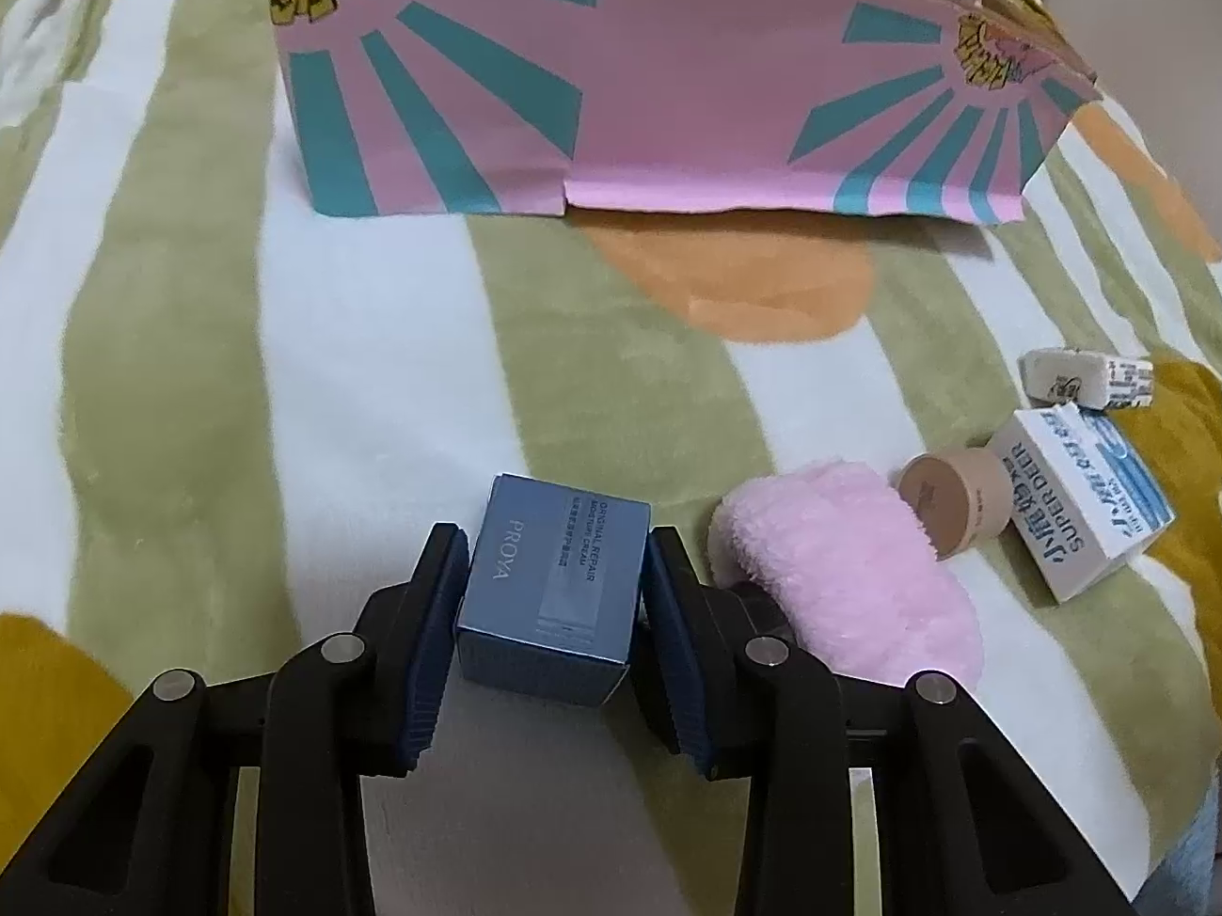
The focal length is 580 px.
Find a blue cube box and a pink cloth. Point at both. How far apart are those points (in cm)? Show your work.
Blue cube box: at (552, 591), depth ≈ 9.8 cm
Pink cloth: at (829, 540), depth ≈ 12.3 cm
Difference in the image plane ≈ 6.4 cm
Depth difference = 12.3 - 9.8 = 2.5 cm
Distance = √(difference in the image plane² + depth difference²) = √(6.4² + 2.5²) = 6.9 cm
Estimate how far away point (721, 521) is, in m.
0.136
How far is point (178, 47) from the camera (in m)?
0.218
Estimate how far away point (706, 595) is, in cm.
9.0
